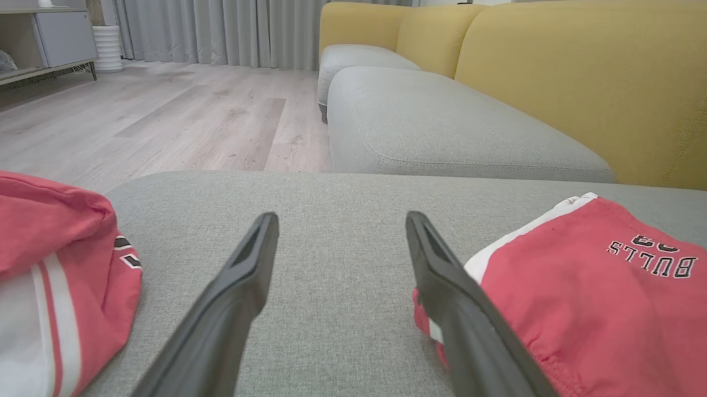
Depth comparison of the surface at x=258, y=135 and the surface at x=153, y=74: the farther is the surface at x=153, y=74.
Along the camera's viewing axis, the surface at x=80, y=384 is 0.5 feet out.
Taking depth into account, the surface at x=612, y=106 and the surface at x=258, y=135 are 4.5 feet apart.
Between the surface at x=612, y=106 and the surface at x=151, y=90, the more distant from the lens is the surface at x=151, y=90.
